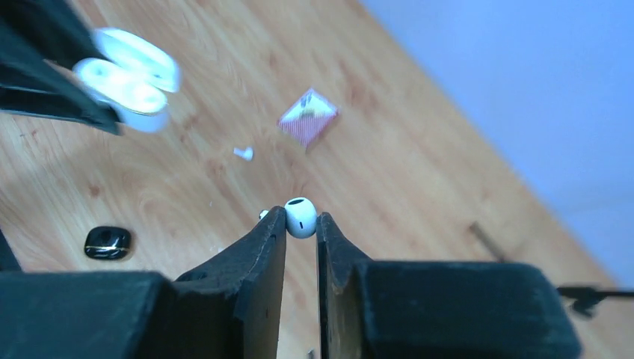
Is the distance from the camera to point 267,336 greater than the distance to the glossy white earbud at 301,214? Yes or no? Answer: no
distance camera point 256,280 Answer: It's about 0.071 meters away.
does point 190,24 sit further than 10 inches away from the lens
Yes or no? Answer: yes
